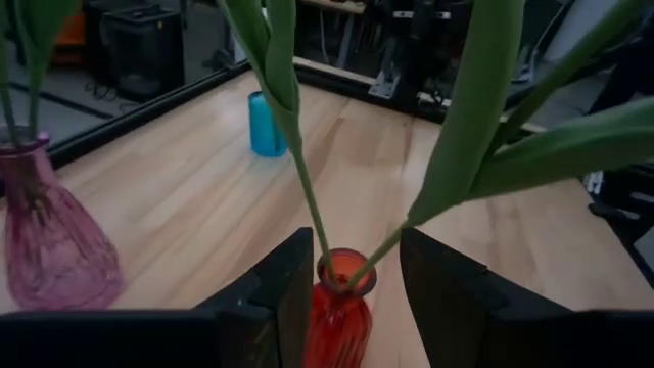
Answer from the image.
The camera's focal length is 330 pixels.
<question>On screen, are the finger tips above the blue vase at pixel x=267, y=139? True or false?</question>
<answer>False</answer>
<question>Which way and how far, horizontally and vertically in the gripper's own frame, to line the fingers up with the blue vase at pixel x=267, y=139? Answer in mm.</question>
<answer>Left 100 mm / down 42 mm</answer>
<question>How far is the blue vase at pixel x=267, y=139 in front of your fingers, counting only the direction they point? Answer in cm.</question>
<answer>About 37.0 cm</answer>
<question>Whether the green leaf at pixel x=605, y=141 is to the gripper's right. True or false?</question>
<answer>True</answer>
